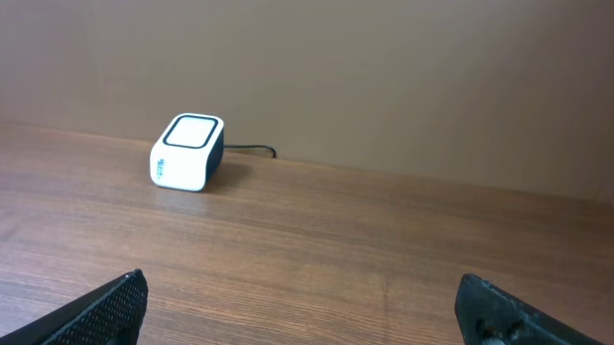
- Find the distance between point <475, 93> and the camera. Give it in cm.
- Around 55.0 centimeters.
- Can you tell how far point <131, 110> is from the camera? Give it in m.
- Roughly 0.634 meters from the viewpoint.
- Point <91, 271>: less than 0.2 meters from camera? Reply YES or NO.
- NO.
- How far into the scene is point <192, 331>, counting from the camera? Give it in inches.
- It's roughly 11.0 inches from the lens.
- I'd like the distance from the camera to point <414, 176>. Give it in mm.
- 625 millimeters.
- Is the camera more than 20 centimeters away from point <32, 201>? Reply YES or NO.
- YES.
